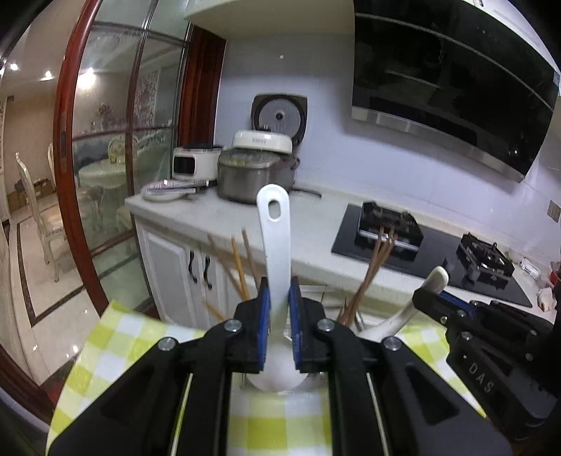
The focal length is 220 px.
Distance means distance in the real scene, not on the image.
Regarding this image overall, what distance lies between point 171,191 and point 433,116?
1.010 metres

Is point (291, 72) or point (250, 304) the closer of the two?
point (250, 304)

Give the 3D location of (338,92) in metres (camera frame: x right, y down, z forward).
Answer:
(0.259, -0.613, 0.792)

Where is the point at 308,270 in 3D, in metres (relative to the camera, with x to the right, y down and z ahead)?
(0.063, 0.087, 0.471)

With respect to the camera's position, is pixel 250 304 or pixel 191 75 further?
pixel 191 75

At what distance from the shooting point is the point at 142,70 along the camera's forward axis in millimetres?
625

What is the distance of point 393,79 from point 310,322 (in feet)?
2.717

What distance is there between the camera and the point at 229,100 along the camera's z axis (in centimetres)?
99.1

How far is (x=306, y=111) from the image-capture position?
819 mm

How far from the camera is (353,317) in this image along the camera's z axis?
0.877 feet

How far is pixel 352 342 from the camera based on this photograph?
71 millimetres

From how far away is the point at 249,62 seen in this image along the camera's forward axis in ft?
2.848

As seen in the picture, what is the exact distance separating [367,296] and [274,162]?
0.493 meters

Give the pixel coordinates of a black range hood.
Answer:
(452, 77)

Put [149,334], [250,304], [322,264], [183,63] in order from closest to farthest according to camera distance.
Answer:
[250,304]
[149,334]
[322,264]
[183,63]

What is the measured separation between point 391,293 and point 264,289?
0.407 m

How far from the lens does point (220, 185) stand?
74.6 cm

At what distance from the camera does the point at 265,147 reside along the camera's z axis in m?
0.676
